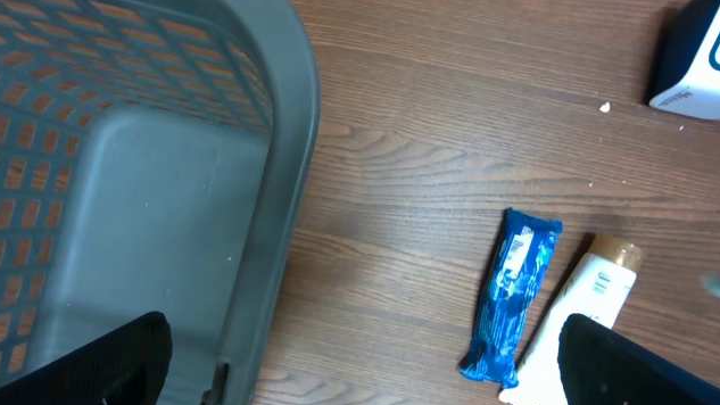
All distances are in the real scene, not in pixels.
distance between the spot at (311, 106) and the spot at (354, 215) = 0.287 metres
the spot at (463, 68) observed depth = 0.417 metres
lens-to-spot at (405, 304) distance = 0.413 metres
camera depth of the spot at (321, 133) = 0.416 metres
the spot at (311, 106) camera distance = 0.133 metres
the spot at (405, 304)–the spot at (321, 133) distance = 0.213 metres
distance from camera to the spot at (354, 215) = 0.415 metres
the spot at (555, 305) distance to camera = 0.402 metres
